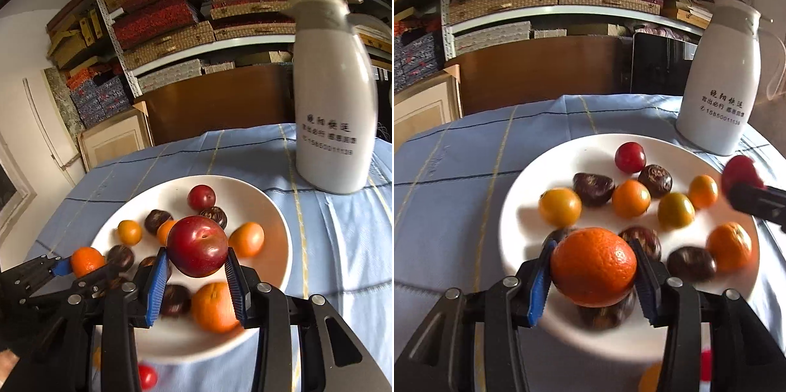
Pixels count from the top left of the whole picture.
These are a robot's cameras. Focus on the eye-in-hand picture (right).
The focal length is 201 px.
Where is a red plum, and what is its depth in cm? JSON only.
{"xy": [630, 157], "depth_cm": 22.6}
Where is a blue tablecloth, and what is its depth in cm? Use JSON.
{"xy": [432, 189], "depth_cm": 22.4}
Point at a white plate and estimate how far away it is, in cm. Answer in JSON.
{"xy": [562, 156], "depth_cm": 23.2}
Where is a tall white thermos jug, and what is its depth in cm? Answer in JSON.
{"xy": [722, 91], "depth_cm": 24.0}
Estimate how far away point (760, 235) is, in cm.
19.2
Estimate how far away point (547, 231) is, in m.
0.180
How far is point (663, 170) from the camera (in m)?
0.221
